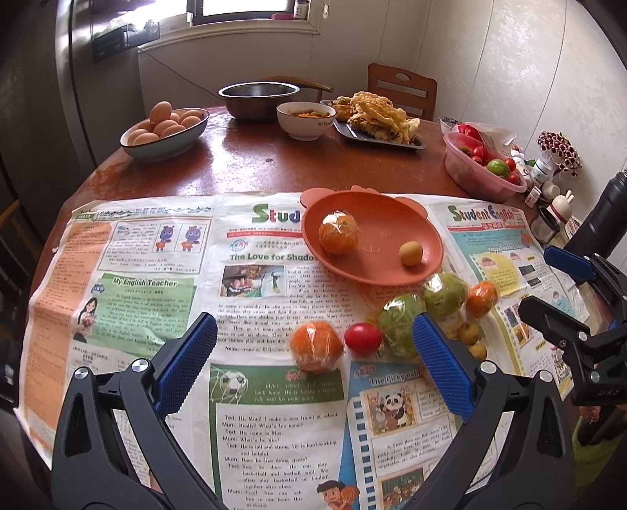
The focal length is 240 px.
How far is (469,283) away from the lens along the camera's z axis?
0.809ft

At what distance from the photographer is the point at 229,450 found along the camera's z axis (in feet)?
0.398

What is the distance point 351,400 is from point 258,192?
25.5cm

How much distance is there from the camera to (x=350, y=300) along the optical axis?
219 millimetres

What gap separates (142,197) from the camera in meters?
0.284

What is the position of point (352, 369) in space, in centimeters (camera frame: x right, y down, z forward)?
(3.2, 9.6, 17.8)

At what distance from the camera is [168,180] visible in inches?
12.33

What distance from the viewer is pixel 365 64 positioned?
40.32 inches

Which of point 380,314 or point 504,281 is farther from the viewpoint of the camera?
point 504,281

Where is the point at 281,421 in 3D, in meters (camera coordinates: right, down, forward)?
(-0.023, 0.124, 0.144)

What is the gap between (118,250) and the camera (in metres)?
0.218

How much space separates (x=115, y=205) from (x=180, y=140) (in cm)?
15.7

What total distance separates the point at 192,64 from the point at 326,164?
1.055 meters

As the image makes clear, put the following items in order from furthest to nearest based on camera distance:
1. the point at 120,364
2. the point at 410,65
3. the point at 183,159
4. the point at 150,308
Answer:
the point at 410,65 > the point at 183,159 > the point at 150,308 > the point at 120,364

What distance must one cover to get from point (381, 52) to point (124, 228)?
4.769 ft

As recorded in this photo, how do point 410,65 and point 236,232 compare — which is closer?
point 236,232

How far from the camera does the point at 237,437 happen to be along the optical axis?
130mm
